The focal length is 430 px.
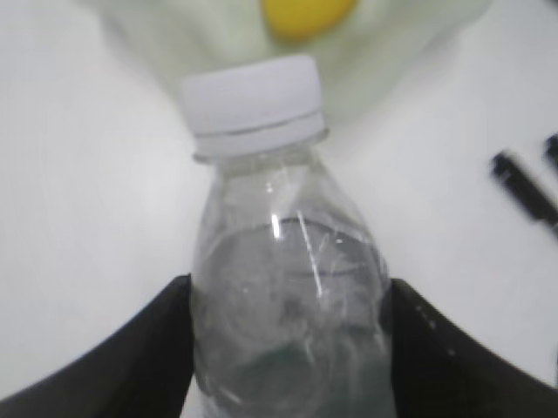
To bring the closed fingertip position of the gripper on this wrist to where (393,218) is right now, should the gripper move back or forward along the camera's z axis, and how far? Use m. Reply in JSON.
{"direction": "forward", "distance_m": 0.101}

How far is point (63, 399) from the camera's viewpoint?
0.065 m

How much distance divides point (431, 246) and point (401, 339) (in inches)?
5.22

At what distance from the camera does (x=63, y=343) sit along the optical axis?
0.200m

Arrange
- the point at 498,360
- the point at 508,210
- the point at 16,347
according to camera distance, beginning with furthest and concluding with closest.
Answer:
the point at 508,210, the point at 16,347, the point at 498,360

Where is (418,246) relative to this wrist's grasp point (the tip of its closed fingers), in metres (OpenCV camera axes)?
(0.069, -0.008, 0.101)

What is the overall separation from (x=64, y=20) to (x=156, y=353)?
7.15 inches

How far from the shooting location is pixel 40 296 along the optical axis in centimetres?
20.0

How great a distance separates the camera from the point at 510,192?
22.4 cm

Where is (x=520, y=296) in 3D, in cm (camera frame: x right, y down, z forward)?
(12.6, 5.4, 22.6)

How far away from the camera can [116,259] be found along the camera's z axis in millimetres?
205

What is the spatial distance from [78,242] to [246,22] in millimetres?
133

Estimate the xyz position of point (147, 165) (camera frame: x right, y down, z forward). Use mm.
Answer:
(-63, -14, 208)

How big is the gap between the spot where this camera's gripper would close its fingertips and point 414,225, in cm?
12.3

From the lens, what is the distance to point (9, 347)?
0.198 metres

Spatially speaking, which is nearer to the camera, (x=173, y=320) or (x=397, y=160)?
(x=173, y=320)

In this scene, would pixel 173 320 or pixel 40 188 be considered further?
pixel 40 188

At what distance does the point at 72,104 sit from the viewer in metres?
0.204

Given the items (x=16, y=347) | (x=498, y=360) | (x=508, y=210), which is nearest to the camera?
(x=498, y=360)

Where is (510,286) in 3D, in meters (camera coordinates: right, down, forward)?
(0.121, 0.048, 0.226)

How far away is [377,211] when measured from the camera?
0.220 metres

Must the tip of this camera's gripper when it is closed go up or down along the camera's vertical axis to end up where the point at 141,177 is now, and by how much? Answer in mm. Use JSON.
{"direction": "up", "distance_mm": 43}

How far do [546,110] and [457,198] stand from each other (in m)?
0.069

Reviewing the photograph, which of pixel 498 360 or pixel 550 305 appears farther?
pixel 550 305

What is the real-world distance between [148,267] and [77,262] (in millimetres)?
33

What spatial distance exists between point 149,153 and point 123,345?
13.8 cm

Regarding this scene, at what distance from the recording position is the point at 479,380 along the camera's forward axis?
7.1 centimetres
